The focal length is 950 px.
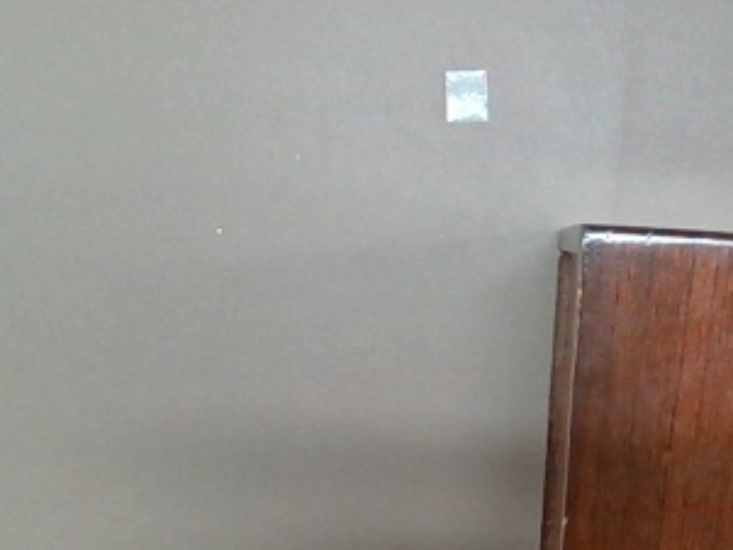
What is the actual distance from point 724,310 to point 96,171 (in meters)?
0.394

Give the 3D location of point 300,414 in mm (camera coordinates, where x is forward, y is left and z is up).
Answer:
(579, 38, -85)

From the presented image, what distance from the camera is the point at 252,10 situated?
57.5 cm

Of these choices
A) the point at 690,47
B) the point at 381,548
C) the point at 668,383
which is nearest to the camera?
the point at 668,383

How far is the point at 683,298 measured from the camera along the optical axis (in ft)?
1.117

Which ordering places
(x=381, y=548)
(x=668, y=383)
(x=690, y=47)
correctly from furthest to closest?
(x=381, y=548) > (x=690, y=47) > (x=668, y=383)

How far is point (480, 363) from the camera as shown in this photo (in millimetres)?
562

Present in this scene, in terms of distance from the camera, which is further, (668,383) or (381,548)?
(381,548)

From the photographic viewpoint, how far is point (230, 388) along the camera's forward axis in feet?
1.920

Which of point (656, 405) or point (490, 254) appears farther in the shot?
point (490, 254)

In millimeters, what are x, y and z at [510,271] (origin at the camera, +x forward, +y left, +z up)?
(558, -86, 2)

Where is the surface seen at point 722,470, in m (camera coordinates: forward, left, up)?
(0.339, -0.134, -0.074)

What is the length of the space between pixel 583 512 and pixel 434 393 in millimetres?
223

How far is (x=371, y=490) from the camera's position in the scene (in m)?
0.574

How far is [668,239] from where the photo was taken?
342mm

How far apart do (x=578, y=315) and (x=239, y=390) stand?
287 millimetres

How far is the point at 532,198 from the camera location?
554 millimetres

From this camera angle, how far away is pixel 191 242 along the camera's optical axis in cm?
58.6

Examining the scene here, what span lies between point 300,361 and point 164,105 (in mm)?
171

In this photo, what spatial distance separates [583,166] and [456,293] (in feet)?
0.348

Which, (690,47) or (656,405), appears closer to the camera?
(656,405)

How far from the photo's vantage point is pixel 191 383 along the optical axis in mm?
589

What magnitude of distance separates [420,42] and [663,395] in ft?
0.968
